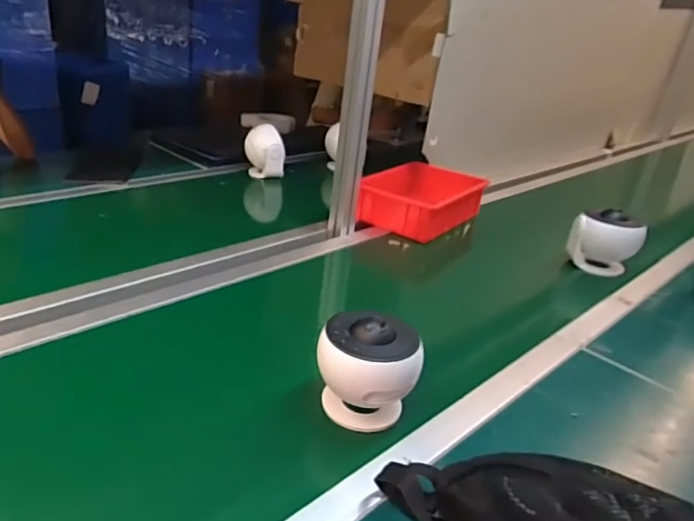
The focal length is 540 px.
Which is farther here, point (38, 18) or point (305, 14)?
point (38, 18)

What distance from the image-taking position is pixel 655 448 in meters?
0.660

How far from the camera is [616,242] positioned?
109.3 centimetres

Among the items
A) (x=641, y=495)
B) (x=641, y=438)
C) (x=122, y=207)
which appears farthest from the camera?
(x=122, y=207)

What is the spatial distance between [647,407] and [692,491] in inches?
3.79

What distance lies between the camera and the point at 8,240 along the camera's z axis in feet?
4.566

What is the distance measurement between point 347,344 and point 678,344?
0.897 meters

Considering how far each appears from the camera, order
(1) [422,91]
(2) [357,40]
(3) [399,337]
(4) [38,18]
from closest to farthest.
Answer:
(3) [399,337] < (2) [357,40] < (1) [422,91] < (4) [38,18]

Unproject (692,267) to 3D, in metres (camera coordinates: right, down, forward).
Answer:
(0.725, 0.014, 1.207)

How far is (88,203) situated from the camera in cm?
152.5

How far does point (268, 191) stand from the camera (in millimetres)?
1453

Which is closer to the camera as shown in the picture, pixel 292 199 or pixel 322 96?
pixel 292 199

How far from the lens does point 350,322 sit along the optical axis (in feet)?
1.998

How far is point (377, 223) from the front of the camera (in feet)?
3.943

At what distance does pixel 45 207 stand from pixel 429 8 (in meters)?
1.145

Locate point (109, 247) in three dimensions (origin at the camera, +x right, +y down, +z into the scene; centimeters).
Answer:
(-72.8, -4.0, 159.2)

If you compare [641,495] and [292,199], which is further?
[292,199]

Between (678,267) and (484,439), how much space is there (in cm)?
83.6

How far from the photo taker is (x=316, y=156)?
5.175 feet

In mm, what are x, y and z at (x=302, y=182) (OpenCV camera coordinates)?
(-138, -236, 1619)

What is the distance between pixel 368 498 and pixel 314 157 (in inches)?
46.49

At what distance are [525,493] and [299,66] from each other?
146.2cm

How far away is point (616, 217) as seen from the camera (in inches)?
43.54
